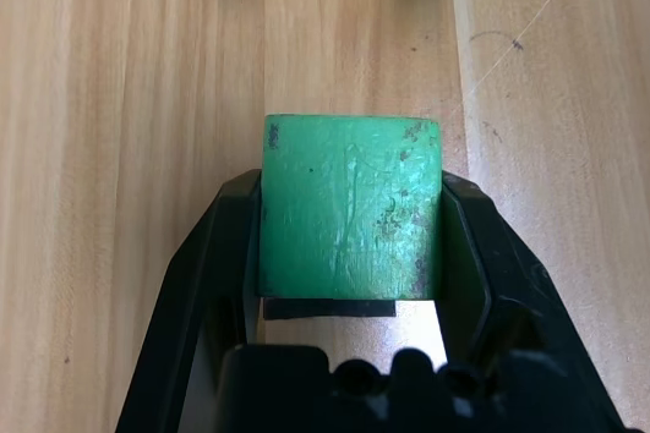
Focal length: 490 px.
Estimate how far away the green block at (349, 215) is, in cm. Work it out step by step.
Actual span ≈ 4.0 cm
Edge pixels: (348, 299), (352, 118)
Span in pixels = √((352 - 348)² + (299 - 118)²) = 181 px
Depth = focal length · actual span / span in pixels = 490 · 4.0 / 181 = 10.8 cm
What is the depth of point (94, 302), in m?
0.184
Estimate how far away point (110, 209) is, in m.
0.192
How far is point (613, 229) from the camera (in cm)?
18.9
